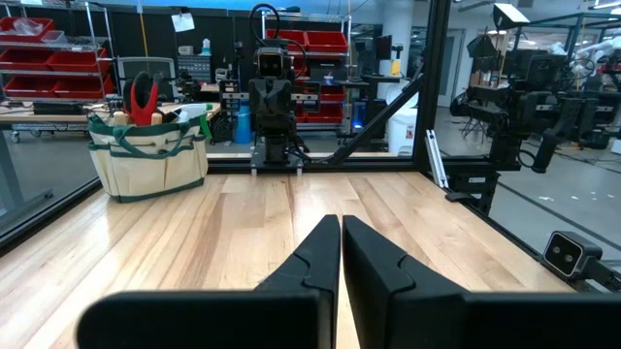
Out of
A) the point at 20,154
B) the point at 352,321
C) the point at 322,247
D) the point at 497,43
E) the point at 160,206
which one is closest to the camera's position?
the point at 322,247

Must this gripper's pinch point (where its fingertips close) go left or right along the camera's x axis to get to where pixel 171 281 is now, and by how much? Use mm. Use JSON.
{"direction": "left", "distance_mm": 179}

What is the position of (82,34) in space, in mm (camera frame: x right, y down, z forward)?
(-3127, -1942, 4218)

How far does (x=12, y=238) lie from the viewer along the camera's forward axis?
0.438 meters

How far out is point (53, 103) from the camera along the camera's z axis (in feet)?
6.272

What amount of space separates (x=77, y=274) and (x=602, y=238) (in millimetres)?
2956

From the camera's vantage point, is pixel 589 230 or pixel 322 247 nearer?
pixel 322 247

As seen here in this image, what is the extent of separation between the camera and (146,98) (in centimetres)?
60.5

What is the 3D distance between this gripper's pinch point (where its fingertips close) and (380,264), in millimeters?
41

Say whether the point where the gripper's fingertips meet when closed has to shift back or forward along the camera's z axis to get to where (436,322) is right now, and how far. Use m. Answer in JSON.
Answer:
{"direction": "back", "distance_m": 0.069}

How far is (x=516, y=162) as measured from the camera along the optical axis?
821 mm

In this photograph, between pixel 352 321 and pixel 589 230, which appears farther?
pixel 589 230

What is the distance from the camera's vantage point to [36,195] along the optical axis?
8.530ft

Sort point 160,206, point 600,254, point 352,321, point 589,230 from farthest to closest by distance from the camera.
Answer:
point 589,230, point 160,206, point 600,254, point 352,321

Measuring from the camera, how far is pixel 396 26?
14.217 ft

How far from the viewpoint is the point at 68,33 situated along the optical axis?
4.181 m

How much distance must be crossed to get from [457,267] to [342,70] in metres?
4.283

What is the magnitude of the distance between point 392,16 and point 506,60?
412.5 centimetres

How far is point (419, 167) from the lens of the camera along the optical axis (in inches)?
31.12

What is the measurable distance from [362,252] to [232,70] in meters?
4.697

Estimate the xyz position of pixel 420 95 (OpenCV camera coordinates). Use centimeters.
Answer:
(25.5, -19.4, 74.4)

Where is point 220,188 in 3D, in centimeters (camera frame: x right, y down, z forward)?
(-19.3, 2.4, 65.6)

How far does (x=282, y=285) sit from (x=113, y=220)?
56.0 cm

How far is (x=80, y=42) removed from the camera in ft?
13.691

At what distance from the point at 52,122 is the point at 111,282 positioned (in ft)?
6.525

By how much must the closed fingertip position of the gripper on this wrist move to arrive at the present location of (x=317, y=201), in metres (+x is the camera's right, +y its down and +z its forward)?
(-0.001, 0.027, 0.498)
